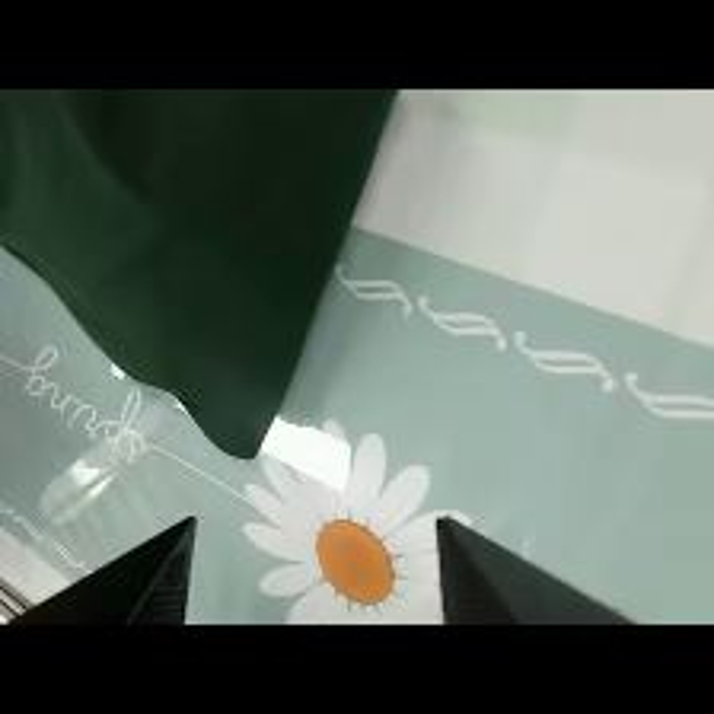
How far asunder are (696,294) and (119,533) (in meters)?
0.328

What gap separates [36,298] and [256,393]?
0.163 metres

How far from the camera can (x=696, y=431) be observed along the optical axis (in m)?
0.210

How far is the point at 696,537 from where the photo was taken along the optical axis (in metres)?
0.219

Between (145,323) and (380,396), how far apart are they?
0.375 ft

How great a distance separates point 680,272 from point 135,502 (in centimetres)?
29.6

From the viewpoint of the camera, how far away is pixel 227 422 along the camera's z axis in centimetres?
32.4

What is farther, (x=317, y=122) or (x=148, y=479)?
(x=148, y=479)

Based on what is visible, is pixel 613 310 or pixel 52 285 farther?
pixel 52 285

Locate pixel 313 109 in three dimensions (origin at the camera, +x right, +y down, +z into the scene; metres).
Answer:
(0.001, -0.094, 0.238)

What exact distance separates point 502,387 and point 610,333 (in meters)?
0.040

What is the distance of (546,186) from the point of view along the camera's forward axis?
0.704 feet

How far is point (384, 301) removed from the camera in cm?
26.2

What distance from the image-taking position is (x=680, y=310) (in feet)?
0.666

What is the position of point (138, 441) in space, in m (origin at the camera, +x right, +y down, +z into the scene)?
(-0.089, 0.023, 0.381)

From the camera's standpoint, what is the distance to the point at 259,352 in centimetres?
29.6

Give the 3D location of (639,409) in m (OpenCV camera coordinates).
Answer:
(0.098, 0.004, 0.218)

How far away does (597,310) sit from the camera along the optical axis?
217mm

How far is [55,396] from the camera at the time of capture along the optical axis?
1.369 feet

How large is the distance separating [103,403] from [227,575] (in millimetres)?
113
